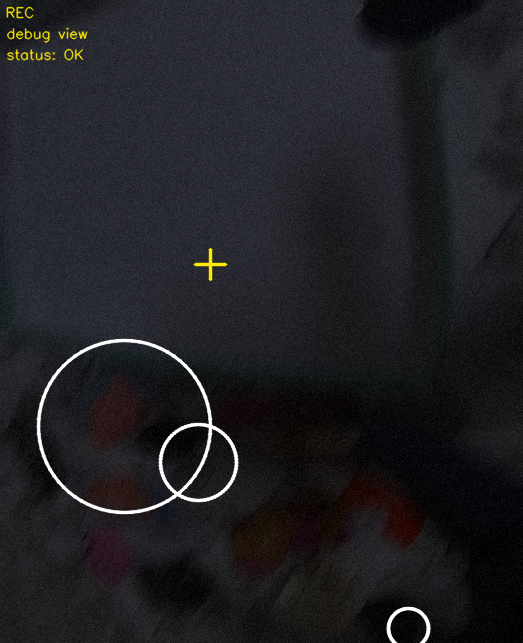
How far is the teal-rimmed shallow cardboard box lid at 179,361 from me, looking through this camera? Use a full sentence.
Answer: In camera coordinates, the teal-rimmed shallow cardboard box lid at 179,361 has a depth of 242 mm.
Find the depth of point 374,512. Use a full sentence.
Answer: Judging by eye, point 374,512 is 227 mm from the camera.
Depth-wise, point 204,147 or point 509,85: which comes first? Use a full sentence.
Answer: Of point 204,147 and point 509,85, the lower depth value goes to point 509,85.
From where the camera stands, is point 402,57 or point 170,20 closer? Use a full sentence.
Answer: Of point 402,57 and point 170,20, the one in front from the camera's view is point 402,57.
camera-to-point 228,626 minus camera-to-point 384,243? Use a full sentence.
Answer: Compared with point 384,243, point 228,626 is farther from the lens by 138 mm.
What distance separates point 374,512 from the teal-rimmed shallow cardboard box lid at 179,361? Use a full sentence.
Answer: Measured point to point, point 374,512 and the teal-rimmed shallow cardboard box lid at 179,361 are 135 mm apart.
